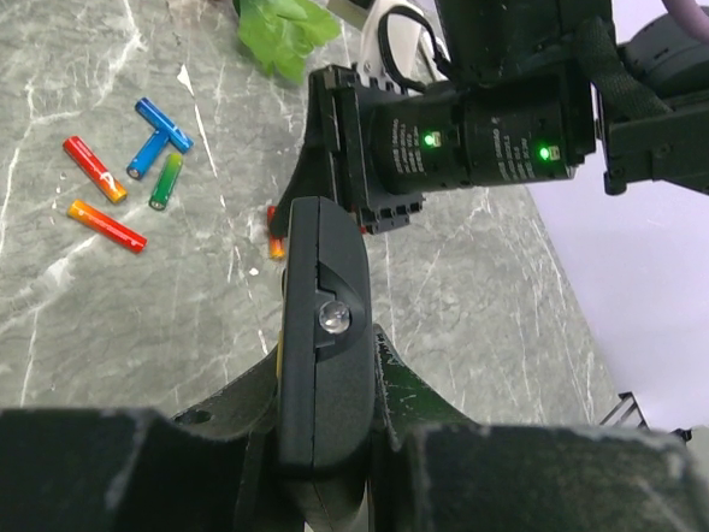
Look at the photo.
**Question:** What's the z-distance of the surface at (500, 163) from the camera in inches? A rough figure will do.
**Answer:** It's about 9 inches away.

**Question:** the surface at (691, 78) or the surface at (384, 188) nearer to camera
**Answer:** The surface at (691, 78) is closest.

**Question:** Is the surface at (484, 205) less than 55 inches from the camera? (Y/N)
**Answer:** Y

